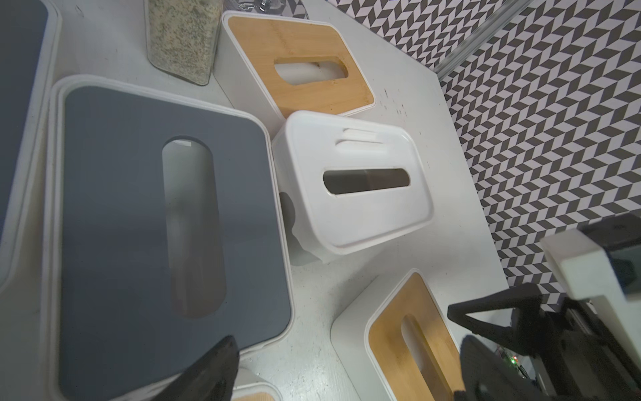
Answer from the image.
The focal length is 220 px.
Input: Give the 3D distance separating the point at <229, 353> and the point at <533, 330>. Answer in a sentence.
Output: In the real scene, the point at <229, 353> and the point at <533, 330> are separated by 24.0 cm, point to point.
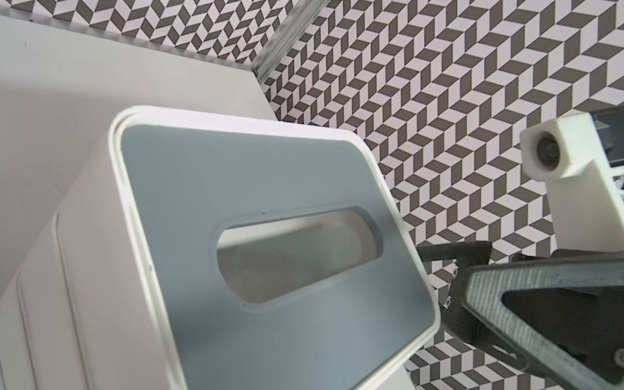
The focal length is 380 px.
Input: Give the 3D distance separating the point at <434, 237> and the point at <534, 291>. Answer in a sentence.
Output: In the real scene, the point at <434, 237> and the point at <534, 291> are separated by 50.4 cm, point to point.
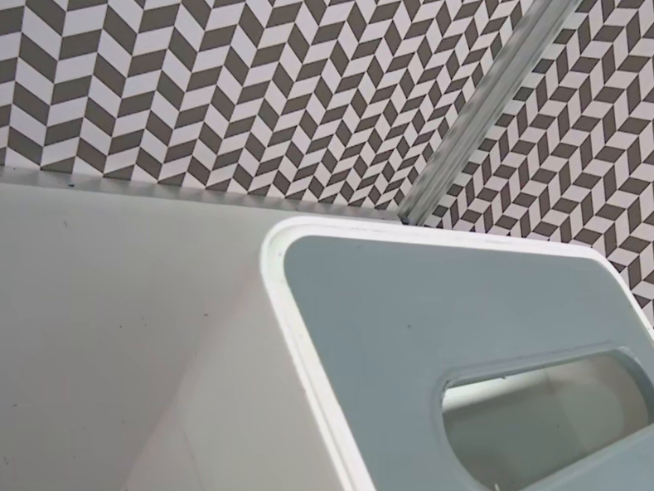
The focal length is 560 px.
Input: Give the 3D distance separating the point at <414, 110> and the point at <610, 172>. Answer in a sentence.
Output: In the real scene, the point at <414, 110> and the point at <610, 172> are separated by 25.9 cm, point to point.
